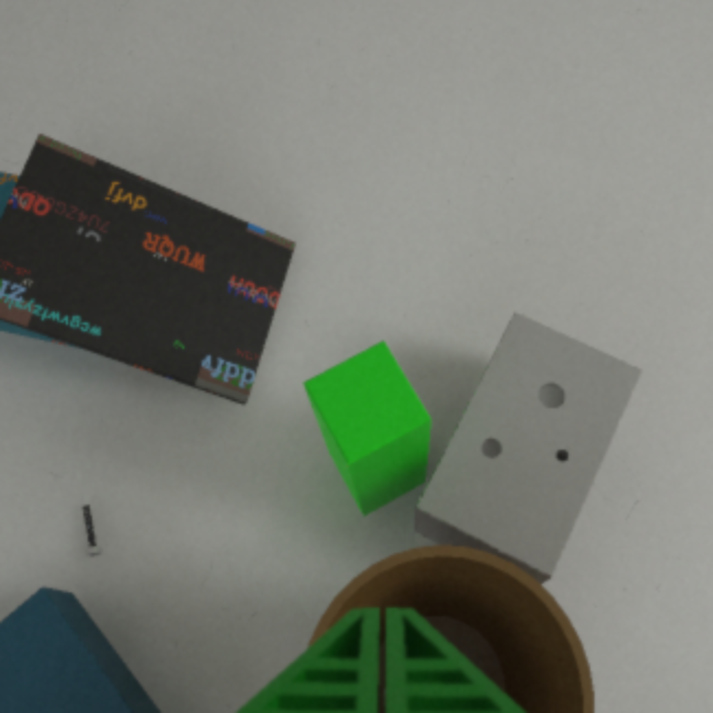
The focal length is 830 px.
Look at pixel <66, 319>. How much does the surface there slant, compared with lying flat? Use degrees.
27 deg.
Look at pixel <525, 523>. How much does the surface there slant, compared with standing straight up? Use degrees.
90 deg.
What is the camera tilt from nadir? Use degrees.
21 deg.
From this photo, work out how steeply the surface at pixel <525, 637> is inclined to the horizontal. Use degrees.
82 deg.
